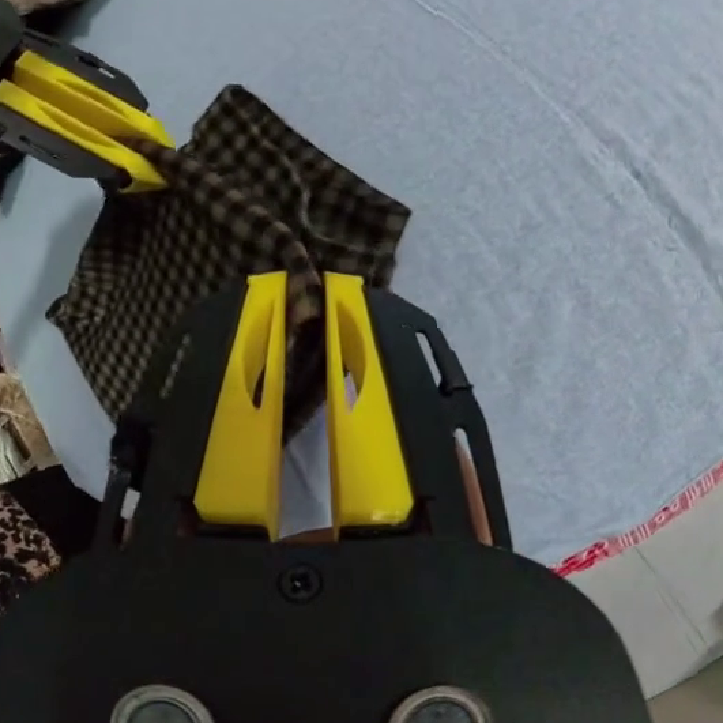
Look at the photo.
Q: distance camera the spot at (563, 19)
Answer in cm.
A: 17.8
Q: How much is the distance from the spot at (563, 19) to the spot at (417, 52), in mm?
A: 114
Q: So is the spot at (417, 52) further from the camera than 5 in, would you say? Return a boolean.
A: true
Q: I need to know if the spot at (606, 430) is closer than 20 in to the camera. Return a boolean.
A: true
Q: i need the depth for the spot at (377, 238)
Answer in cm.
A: 23.3
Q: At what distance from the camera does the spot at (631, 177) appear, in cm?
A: 19.1
